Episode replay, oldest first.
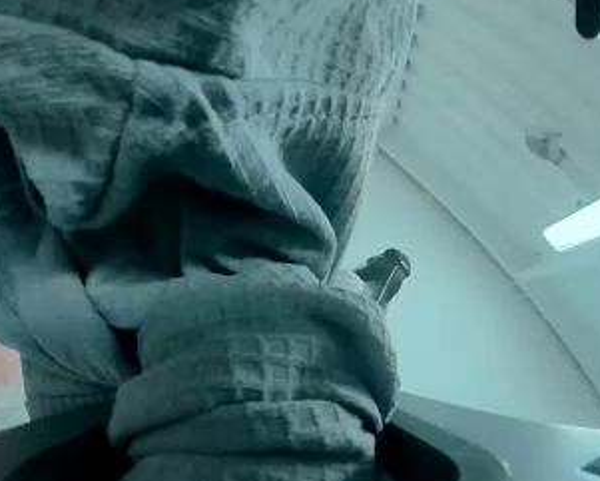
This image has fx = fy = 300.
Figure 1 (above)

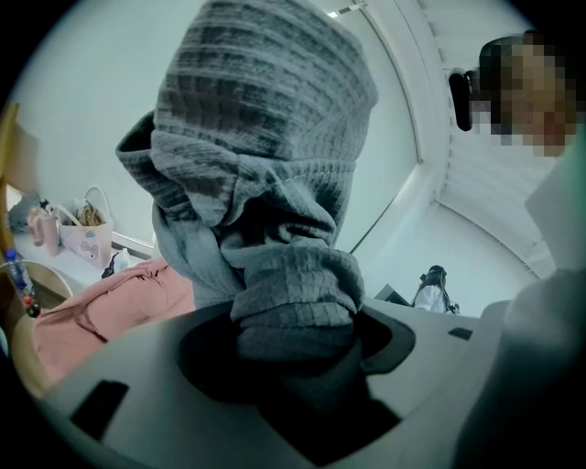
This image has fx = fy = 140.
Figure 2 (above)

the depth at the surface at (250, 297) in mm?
71 mm.
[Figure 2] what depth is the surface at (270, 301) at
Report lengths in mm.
67 mm.
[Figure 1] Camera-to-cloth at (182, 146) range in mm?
66 mm.
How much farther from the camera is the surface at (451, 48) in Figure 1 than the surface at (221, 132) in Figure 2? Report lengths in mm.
1713 mm.
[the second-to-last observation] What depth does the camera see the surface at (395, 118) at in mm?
2653 mm.
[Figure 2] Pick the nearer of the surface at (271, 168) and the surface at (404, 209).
The surface at (271, 168).
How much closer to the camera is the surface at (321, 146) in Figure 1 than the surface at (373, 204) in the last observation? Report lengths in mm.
1168 mm.
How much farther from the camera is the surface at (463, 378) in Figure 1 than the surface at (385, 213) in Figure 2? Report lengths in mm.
632 mm.
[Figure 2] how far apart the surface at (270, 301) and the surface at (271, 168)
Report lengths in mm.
75 mm.
